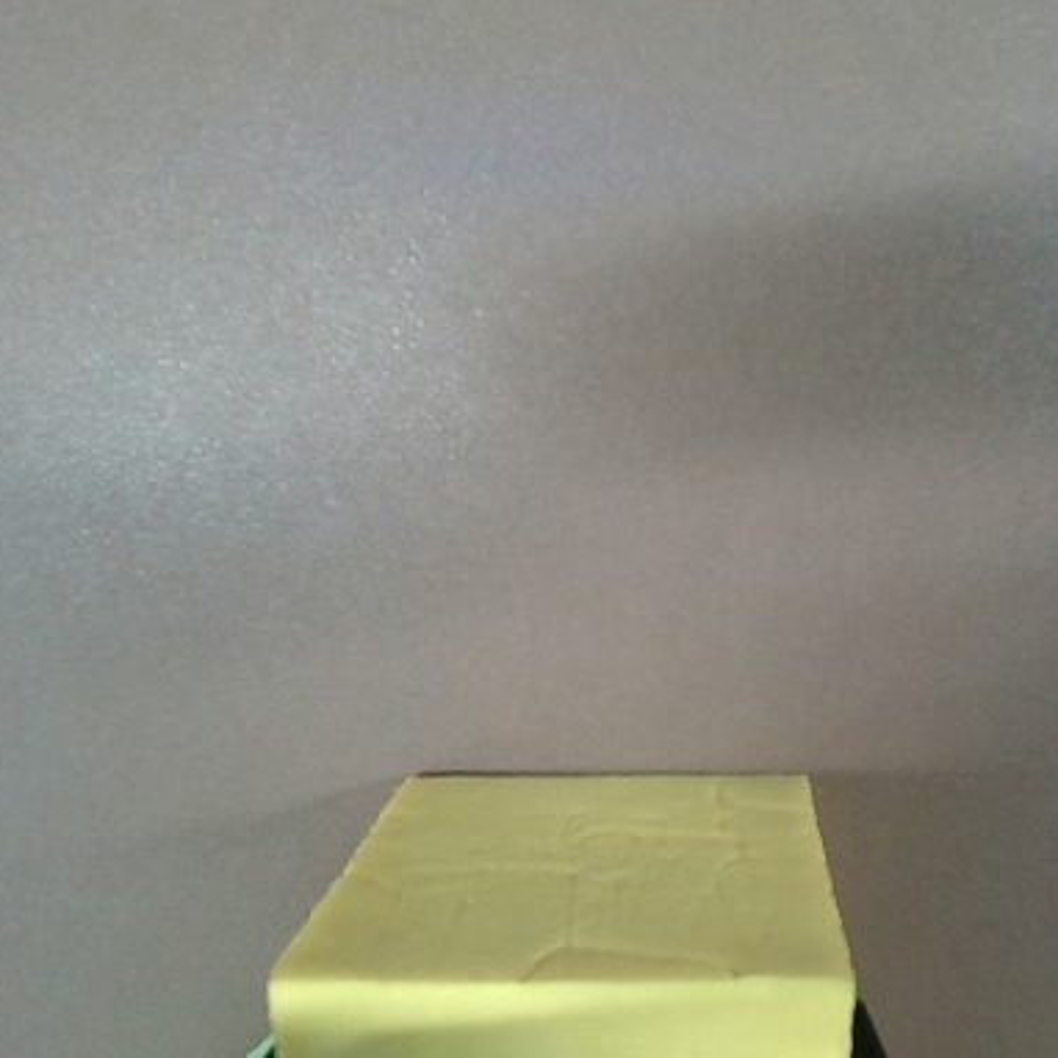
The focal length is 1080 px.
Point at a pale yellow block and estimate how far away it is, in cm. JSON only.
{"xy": [563, 1006], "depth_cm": 11.3}
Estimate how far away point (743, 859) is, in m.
0.139
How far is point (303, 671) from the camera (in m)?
0.170
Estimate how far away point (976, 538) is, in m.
0.158
